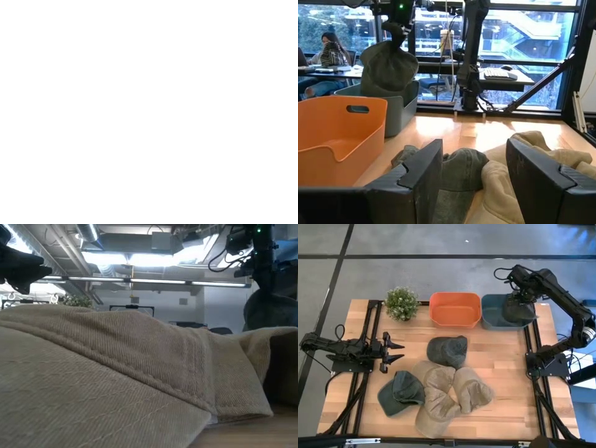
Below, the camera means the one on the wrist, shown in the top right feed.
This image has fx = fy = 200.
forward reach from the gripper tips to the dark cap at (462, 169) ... 18.9 cm
